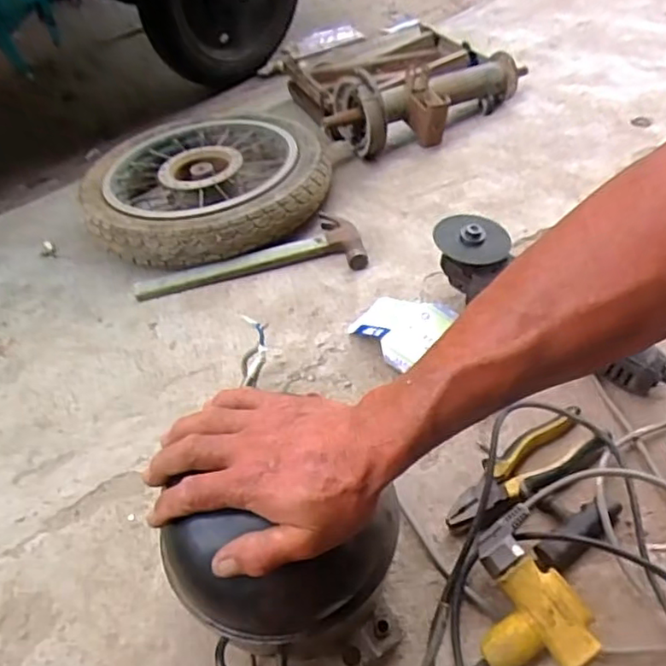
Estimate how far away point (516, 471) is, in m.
0.584
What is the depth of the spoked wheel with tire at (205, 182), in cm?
99.2
